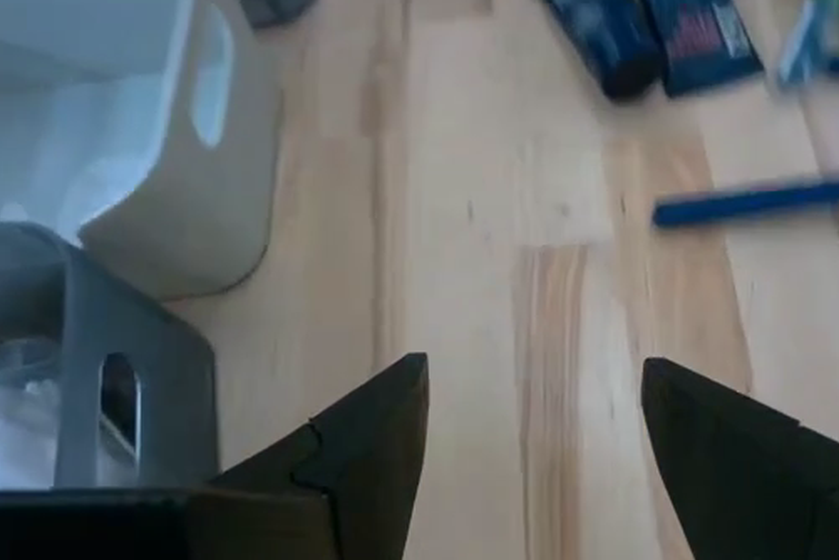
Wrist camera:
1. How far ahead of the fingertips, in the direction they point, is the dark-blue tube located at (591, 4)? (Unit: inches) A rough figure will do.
7 inches ahead.
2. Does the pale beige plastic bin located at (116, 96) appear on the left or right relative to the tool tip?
Looks like left.
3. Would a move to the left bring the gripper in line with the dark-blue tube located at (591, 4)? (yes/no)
No.
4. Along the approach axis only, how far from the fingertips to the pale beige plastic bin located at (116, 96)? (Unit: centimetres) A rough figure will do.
20 centimetres in the pointing direction.
